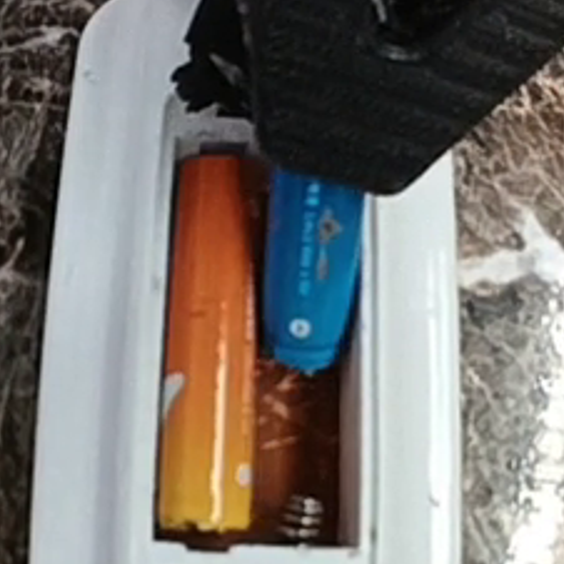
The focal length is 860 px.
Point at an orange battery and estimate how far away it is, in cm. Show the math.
Location: (208, 380)
Opposite edges: (202, 530), (222, 156)
Apparent span = √((222 − 202)² + (530 − 156)²) = 375 px
Actual span ≈ 4.2 cm
Depth = focal length × actual span ÷ apparent span = 860 × 4.2 ÷ 375 = 9.6 cm
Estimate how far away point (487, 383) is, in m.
0.12
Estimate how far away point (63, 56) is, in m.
0.12
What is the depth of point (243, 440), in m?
0.09
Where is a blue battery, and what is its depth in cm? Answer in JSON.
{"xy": [313, 218], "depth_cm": 8.9}
